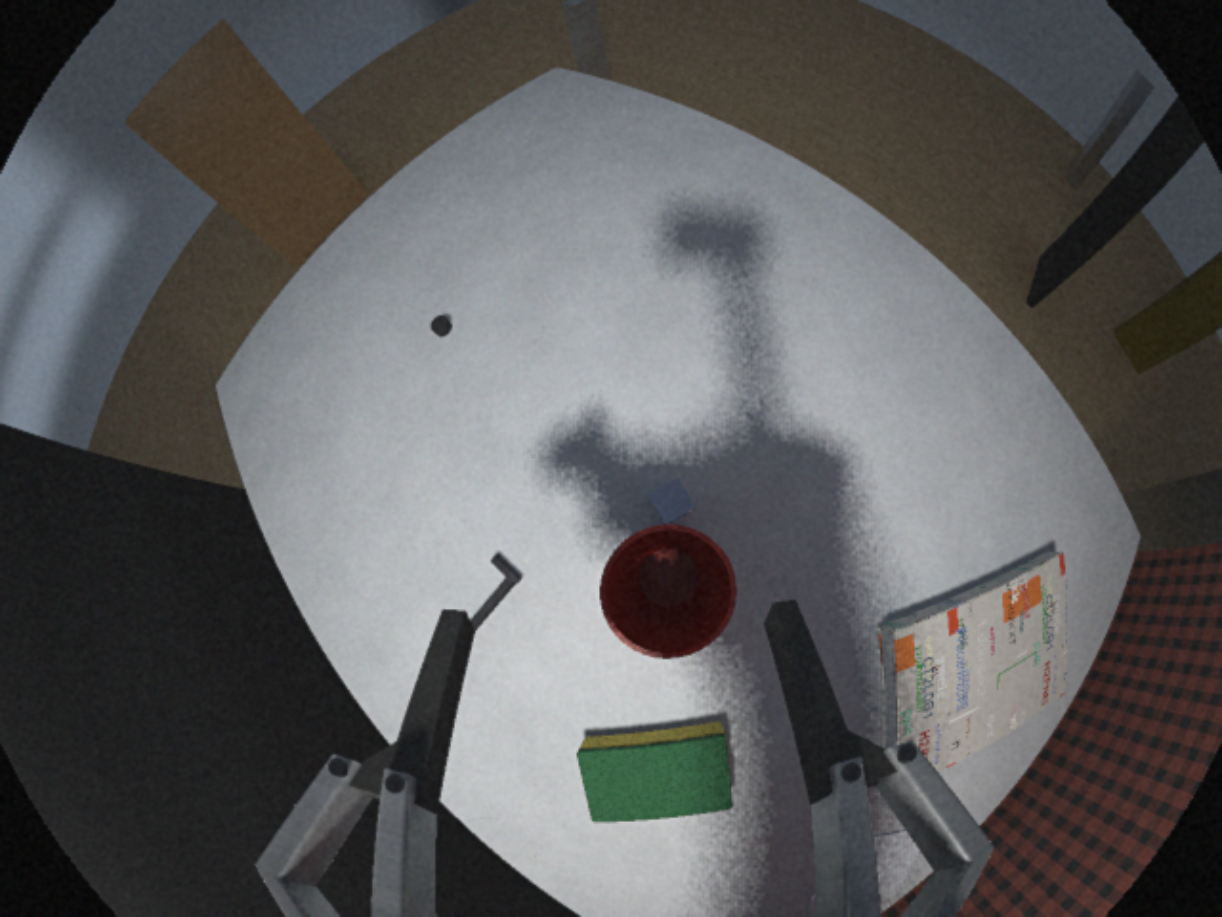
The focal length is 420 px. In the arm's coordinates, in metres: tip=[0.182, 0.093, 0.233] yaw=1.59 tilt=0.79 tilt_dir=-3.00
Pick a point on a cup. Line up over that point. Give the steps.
Cup: pixel (667, 591)
Where the gripper would land, going straight down: (652, 573)
Gap right in the picture ≈ 0.011 m
Gap up in the picture ≈ -0.013 m
Picture right, in the arm's axes = (cos(yaw), sin(yaw)) = (cos(1.59), sin(1.59)) = (-0.019, 1.000)
Picture up, in the arm's axes = (-sin(yaw), cos(yaw)) = (-1.000, -0.019)
Move = gap right × picture right + gap up × picture up = 0.011 × (-0.019, 1.000) + (-0.013) × (-1.000, -0.019) = (0.013, 0.011) m
Target = tip + move = (0.182, 0.093) + (0.013, 0.011) = (0.195, 0.104) m
Distance to move = √(0.013² + 0.011²) = 0.017 m
Lined up to begin with (within 0.02 m)? 0.017 < 0.02, so yes
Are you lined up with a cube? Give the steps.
Cube: pixel (673, 501)
Where the gripper would land, going straight down: (652, 573)
Gap right in the picture ≈ 0.017 m
Gap up in the picture ≈ 0.051 m
Picture right, in the arm's axes = (cos(yaw), sin(yaw)) = (cos(1.59), sin(1.59)) = (-0.019, 1.000)
Picture up, in the arm's axes = (-sin(yaw), cos(yaw)) = (-1.000, -0.019)
Move = gap right × picture right + gap up × picture up = 0.017 × (-0.019, 1.000) + 0.051 × (-1.000, -0.019) = (-0.051, 0.016) m
Target = tip + move = (0.182, 0.093) + (-0.051, 0.016) = (0.131, 0.109) m
Distance to move = √((-0.051)² + 0.016²) = 0.053 m
Lined up (within 0.02 m)? 0.053 ≥ 0.02, so no
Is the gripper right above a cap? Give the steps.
Cap: pixel (442, 325)
Where the gripper would land, going straight down: (652, 573)
Gap right in the picture ≈ -0.183 m
Gap up in the picture ≈ 0.222 m
Picture right, in the arm's axes = (cos(yaw), sin(yaw)) = (cos(1.59), sin(1.59)) = (-0.019, 1.000)
Picture up, in the arm's axes = (-sin(yaw), cos(yaw)) = (-1.000, -0.019)
Move = gap right × picture right + gap up × picture up = -0.183 × (-0.019, 1.000) + 0.222 × (-1.000, -0.019) = (-0.219, -0.187) m
Target = tip + move = (0.182, 0.093) + (-0.219, -0.187) = (-0.037, -0.094) m
Distance to move = √((-0.219)² + (-0.187)²) = 0.288 m
Lined up (within 0.02 m)? 0.288 ≥ 0.02, so no
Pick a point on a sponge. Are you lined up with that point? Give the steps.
Sponge: pixel (655, 774)
Where the gripper would land, going straight down: (652, 573)
Gap right in the picture ≈ 0.001 m
Gap up in the picture ≈ -0.151 m
Picture right, in the arm's axes = (cos(yaw), sin(yaw)) = (cos(1.59), sin(1.59)) = (-0.019, 1.000)
Picture up, in the arm's axes = (-sin(yaw), cos(yaw)) = (-1.000, -0.019)
Move = gap right × picture right + gap up × picture up = 0.001 × (-0.019, 1.000) + (-0.151) × (-1.000, -0.019) = (0.151, 0.004) m
Target = tip + move = (0.182, 0.093) + (0.151, 0.004) = (0.333, 0.097) m
Distance to move = √(0.151² + 0.004²) = 0.151 m
Lined up (within 0.02 m)? 0.151 ≥ 0.02, so no
